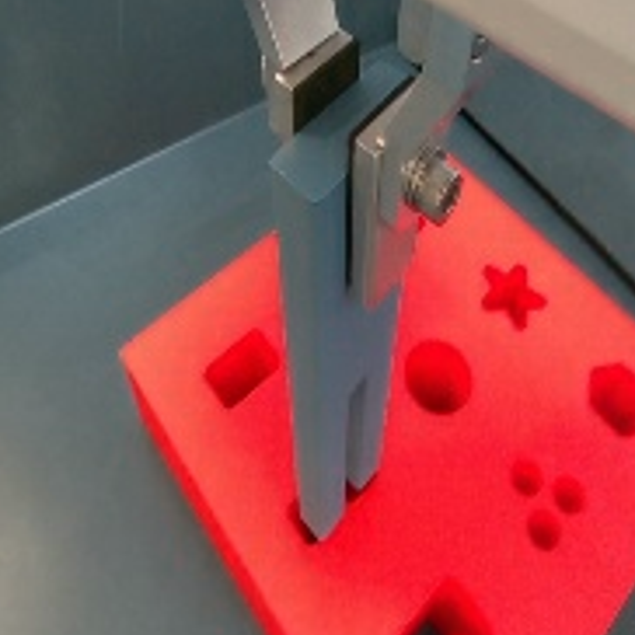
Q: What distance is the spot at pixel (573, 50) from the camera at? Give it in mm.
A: I'd estimate 71 mm.
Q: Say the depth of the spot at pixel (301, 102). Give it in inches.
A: Depth: 5.0 in.
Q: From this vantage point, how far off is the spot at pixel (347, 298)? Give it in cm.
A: Looks like 15.1 cm.
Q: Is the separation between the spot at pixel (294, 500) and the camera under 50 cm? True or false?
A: True.
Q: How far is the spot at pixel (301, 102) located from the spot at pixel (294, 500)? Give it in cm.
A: They're about 15.8 cm apart.
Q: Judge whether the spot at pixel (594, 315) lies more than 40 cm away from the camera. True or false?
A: False.
